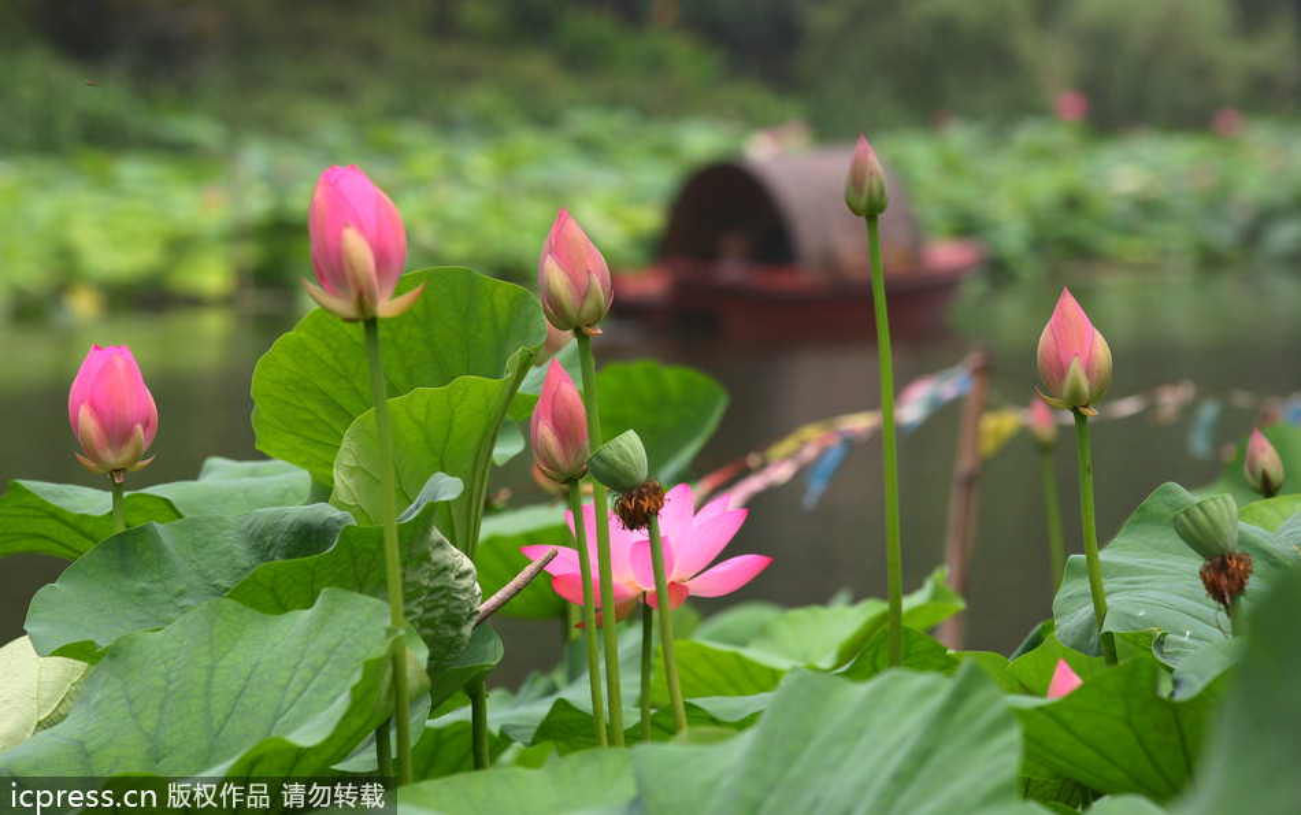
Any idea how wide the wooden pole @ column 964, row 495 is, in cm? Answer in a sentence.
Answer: To grasp the wooden pole @ column 964, row 495, the gripper must open about 5 centimetres.
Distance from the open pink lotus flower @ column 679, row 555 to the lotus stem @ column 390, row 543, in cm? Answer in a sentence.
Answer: The estimated distance from the open pink lotus flower @ column 679, row 555 to the lotus stem @ column 390, row 543 is 42 centimetres.
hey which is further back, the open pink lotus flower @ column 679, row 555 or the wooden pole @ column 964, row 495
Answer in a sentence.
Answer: As for the open pink lotus flower @ column 679, row 555 and the wooden pole @ column 964, row 495, the farther away is the wooden pole.
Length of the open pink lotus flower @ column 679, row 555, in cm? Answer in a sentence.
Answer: Physically, the open pink lotus flower @ column 679, row 555 is about 27 centimetres in length.
